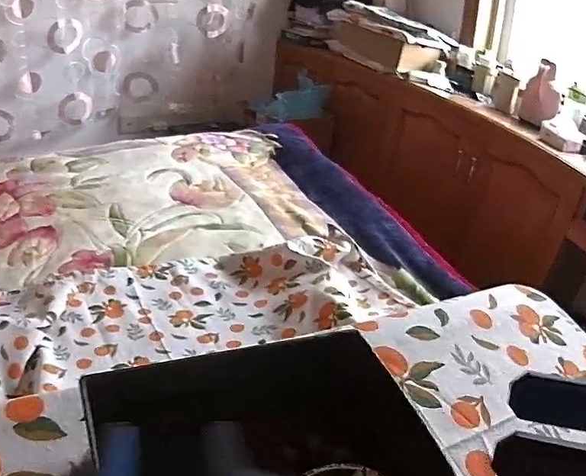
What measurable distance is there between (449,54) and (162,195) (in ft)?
4.372

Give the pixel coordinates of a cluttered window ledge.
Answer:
[516, 99]

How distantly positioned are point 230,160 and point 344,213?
0.339 m

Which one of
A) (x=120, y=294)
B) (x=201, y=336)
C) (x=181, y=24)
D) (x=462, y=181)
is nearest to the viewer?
(x=201, y=336)

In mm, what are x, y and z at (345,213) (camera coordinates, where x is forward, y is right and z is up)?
(1091, 123, 59)

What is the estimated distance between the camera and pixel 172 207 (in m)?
0.955

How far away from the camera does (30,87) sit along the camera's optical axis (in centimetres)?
160.6

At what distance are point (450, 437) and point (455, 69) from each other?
5.798 ft

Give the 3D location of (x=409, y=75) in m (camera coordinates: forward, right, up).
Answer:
(1.624, 0.448, 0.595)

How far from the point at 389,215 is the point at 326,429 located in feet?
3.012

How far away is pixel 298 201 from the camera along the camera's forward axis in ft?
3.606

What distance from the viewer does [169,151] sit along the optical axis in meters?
1.198

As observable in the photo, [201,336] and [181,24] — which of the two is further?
[181,24]

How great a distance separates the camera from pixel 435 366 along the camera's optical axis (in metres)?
0.291

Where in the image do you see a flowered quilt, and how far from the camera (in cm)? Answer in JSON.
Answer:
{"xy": [20, 213], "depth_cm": 84.2}

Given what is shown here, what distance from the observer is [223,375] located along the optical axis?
0.187 metres

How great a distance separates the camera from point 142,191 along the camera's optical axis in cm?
99.1

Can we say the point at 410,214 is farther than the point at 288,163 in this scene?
Yes

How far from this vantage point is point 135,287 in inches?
27.86
